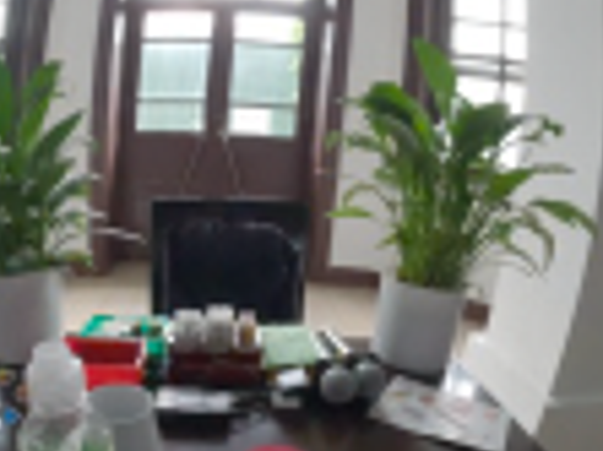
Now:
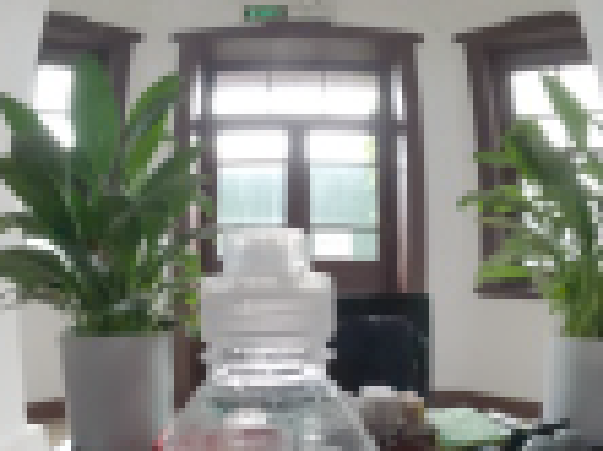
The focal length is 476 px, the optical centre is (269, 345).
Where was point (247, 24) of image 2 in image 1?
out of view
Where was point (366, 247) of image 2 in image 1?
[284, 124]
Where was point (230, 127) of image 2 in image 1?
[159, 7]
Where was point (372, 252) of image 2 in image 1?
[289, 130]
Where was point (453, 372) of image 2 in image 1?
[354, 250]
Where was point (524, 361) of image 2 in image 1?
hidden
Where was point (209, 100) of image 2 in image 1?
out of view
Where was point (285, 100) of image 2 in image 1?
out of view
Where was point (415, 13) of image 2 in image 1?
out of view
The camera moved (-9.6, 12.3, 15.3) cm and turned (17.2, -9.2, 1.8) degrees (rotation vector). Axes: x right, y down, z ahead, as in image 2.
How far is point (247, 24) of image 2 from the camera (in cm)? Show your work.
Match in image 1: out of view, so can't triangulate
Depth ≈ 319.3 cm
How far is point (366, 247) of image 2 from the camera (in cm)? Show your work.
Match in image 1: (284, 124)
Lens distortion: too large to triangulate
Depth ≈ 370.8 cm
